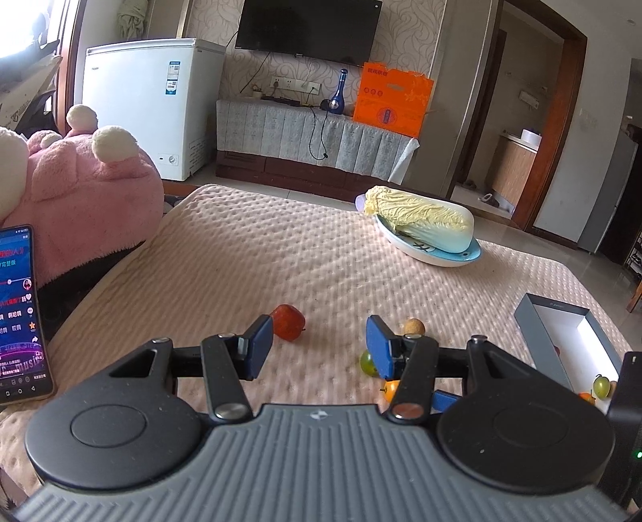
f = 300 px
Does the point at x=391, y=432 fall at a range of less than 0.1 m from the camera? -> yes
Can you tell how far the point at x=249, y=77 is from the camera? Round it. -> The camera sees the point at x=249, y=77 at a depth of 1.8 m.
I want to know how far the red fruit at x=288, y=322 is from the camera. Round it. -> Along the camera's viewing axis, the red fruit at x=288, y=322 is 0.3 m out.
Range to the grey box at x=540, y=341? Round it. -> The distance between the lens and the grey box at x=540, y=341 is 0.3 m.
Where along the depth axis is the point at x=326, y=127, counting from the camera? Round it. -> The point at x=326, y=127 lies at roughly 1.6 m from the camera.
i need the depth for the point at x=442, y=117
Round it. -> The point at x=442, y=117 has a depth from the camera of 1.9 m.
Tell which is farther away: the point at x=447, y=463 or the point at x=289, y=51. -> Of the point at x=447, y=463 and the point at x=289, y=51, the camera is farther from the point at x=289, y=51.
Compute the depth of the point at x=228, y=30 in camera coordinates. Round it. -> The depth of the point at x=228, y=30 is 1.6 m.
